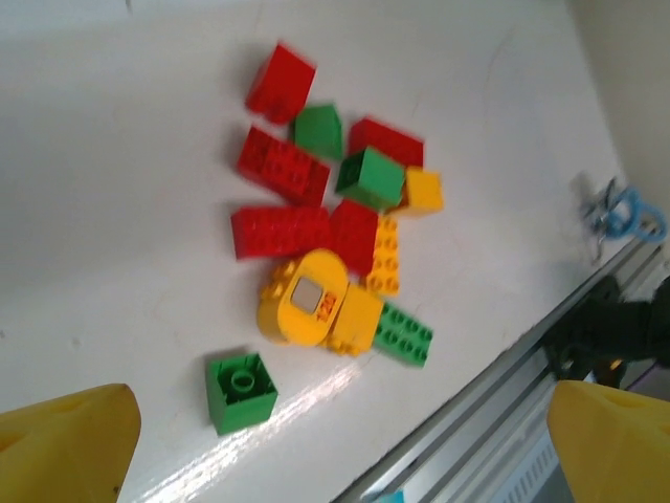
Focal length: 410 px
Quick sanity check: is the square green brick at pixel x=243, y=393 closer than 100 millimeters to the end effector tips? no
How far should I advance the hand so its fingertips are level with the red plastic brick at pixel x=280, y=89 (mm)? 219 millimeters
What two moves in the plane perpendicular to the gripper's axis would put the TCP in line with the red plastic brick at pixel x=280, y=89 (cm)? 4.0 centimeters left, 5.1 centimeters up
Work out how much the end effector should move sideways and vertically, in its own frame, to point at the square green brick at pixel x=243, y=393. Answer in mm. 54 millimeters left, 100 millimeters down
